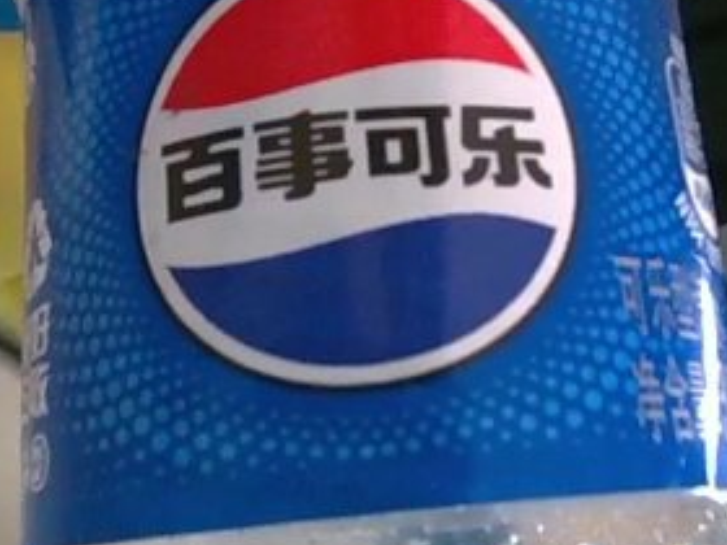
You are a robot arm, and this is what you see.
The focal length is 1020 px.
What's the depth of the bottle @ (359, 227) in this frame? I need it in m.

0.071 metres from the camera.

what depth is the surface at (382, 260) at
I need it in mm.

Approximately 71 millimetres.

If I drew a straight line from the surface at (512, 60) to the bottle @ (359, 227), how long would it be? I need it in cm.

1.7 centimetres or so.

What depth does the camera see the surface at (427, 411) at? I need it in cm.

Depth: 6.8 centimetres.

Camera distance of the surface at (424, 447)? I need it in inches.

Estimated at 2.7 inches.

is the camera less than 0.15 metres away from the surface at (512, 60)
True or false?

true

